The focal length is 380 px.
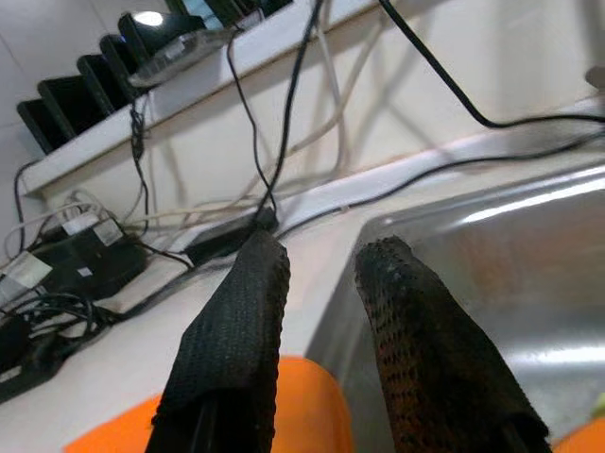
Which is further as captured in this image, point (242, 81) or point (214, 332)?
point (242, 81)

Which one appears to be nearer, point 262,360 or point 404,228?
point 262,360

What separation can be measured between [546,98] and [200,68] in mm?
372

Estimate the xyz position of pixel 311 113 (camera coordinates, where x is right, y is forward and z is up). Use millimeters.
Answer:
(12, 451, 129)

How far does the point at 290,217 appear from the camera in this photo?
0.51m

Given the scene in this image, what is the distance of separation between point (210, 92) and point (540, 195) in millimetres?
371

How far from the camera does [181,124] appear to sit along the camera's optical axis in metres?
0.52

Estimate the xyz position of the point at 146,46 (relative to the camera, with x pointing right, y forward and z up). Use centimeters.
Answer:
(-21.7, 52.1, 24.4)

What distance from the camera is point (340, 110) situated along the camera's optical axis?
406mm

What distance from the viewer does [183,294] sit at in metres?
0.46

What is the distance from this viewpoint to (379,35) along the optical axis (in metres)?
0.38

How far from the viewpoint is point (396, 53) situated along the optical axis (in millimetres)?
388

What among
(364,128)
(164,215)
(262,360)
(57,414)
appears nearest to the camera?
(262,360)

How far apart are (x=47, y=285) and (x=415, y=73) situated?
1.954ft

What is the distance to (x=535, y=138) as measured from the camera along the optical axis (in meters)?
0.37

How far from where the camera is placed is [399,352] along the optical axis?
0.07m

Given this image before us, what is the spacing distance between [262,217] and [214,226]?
4.07 inches

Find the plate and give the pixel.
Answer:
[302, 407]
